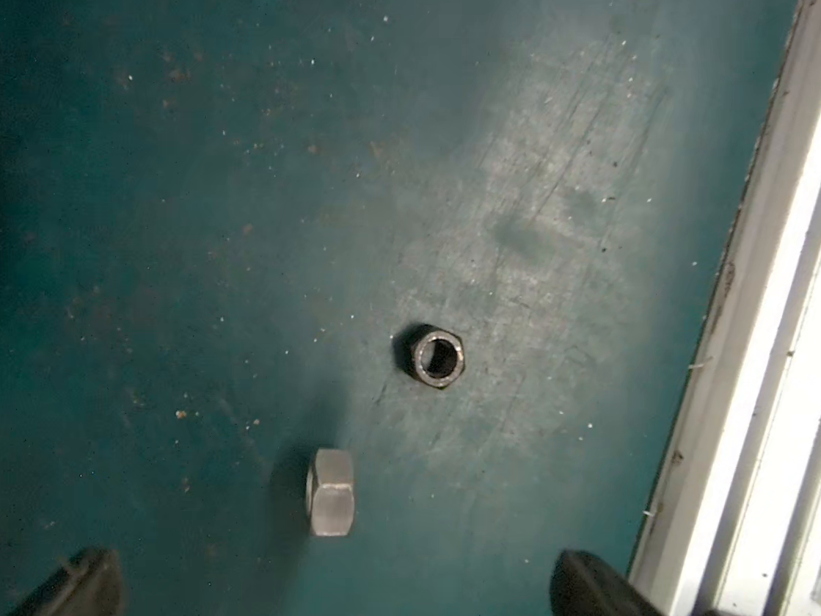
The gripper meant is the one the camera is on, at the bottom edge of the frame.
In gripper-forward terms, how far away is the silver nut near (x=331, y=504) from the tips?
4.0 centimetres
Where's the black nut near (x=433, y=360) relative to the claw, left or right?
right
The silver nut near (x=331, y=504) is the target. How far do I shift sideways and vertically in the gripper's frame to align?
left 0.2 centimetres; down 2.5 centimetres
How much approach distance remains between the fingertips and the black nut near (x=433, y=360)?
7.8 centimetres
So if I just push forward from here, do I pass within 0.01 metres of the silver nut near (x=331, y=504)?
no
